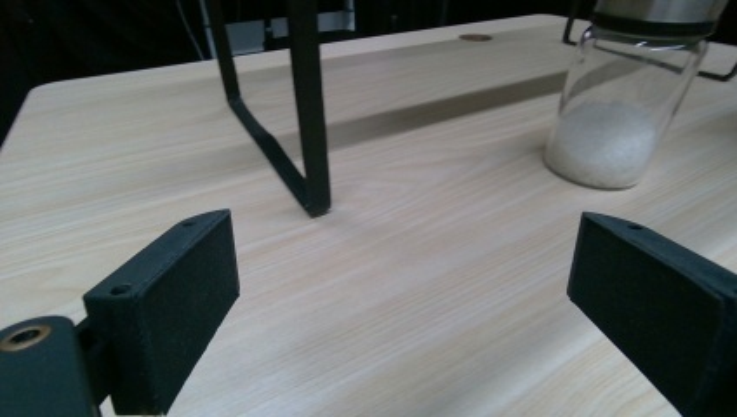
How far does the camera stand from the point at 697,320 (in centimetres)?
6.5

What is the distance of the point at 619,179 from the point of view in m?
0.273

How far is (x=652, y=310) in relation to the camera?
74 millimetres

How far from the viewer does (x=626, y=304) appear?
0.081m

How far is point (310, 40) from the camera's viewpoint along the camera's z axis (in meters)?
0.179

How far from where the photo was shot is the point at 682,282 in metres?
0.067

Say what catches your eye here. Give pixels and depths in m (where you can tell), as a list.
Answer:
- shelf leg [305, 105]: 0.197 m
- steel-capped shaker [630, 96]

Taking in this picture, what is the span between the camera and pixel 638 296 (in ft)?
0.254
